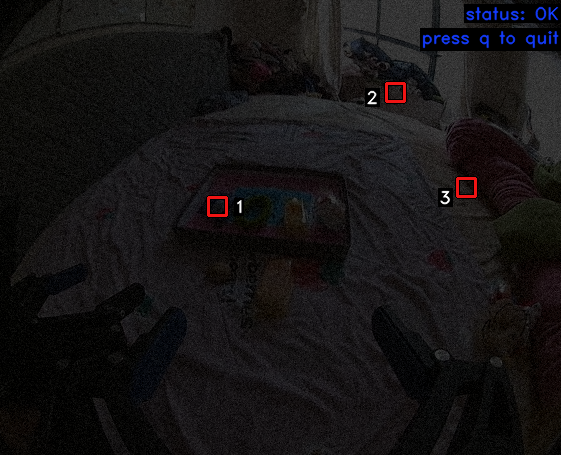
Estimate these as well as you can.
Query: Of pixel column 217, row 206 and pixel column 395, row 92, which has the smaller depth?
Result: Pixel column 217, row 206.
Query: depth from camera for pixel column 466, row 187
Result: 22.6 in.
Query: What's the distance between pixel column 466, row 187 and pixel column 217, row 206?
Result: 30.9 in.
